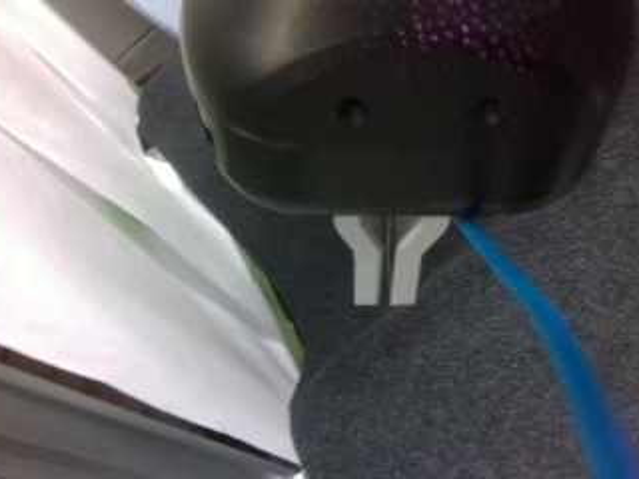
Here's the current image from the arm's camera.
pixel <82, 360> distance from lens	32 cm
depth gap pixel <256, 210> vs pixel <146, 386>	42 cm
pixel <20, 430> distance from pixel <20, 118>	29 cm
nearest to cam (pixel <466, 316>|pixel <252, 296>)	Pixel <466, 316>
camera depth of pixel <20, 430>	25 cm
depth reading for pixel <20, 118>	47 cm
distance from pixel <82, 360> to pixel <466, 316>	28 cm
